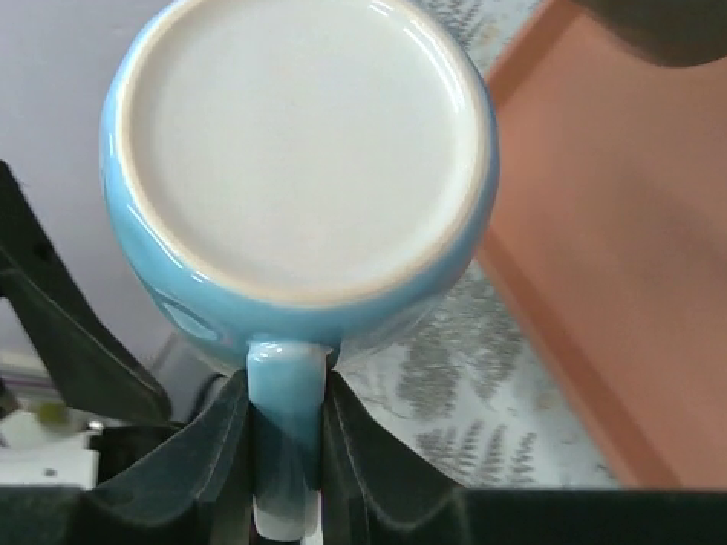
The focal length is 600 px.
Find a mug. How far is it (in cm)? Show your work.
Pixel: (299, 133)
Edge pixels: (158, 305), (497, 141)
Size in pixels = sqrt((497 - 158)^2 + (305 - 141)^2) = 377 px
Real size ≈ 7.0 cm
Depth = focal length * real size / size in pixels = 600 * 7.0 / 377 = 11.1 cm
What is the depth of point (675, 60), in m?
0.28
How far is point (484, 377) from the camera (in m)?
0.36
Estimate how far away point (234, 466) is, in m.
0.09
